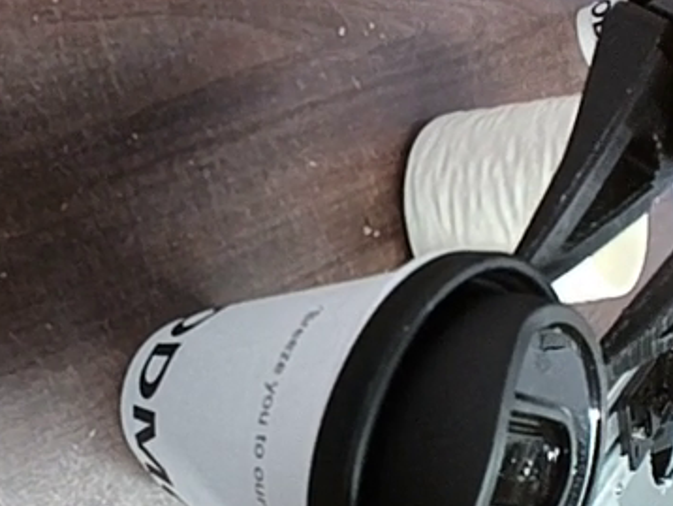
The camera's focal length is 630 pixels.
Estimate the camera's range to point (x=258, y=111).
Approximately 238mm.

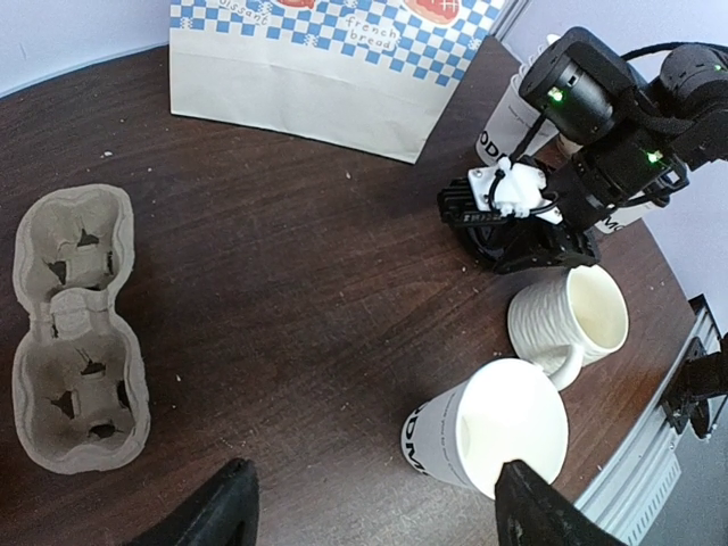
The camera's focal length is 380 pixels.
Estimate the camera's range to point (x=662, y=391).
Approximately 421mm.

